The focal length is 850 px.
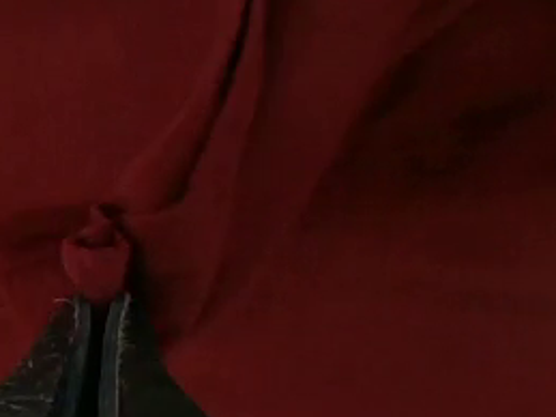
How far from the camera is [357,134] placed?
7.59 inches

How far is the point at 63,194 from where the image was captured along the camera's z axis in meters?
0.195

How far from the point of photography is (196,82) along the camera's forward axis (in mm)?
185

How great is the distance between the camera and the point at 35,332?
210 mm

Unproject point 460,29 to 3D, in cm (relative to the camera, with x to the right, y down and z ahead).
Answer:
(3.7, -3.8, 18.6)

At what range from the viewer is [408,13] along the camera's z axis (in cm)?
18.1

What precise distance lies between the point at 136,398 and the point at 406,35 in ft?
0.369

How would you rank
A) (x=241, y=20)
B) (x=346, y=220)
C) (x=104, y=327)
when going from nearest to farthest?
1. (x=104, y=327)
2. (x=241, y=20)
3. (x=346, y=220)

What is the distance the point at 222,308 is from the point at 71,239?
0.132 ft

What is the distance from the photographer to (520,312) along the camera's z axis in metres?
0.216

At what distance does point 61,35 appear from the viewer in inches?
7.39

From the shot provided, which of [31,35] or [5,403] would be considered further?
[31,35]

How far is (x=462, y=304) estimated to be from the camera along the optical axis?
21.4 centimetres

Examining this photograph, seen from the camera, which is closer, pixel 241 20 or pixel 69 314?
pixel 69 314

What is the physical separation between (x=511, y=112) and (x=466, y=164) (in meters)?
0.015

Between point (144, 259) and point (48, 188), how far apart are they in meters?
0.029

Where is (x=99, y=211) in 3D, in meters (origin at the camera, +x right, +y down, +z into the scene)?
(-0.042, 0.001, 0.194)

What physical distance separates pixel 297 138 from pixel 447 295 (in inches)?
2.24

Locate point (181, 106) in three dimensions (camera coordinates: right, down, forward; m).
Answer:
(-0.022, -0.023, 0.189)

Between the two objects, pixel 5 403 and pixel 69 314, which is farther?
pixel 69 314

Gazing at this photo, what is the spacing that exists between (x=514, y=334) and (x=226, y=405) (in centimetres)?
7.2

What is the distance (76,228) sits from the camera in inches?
7.82

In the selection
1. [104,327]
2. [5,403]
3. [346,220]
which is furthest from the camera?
[346,220]
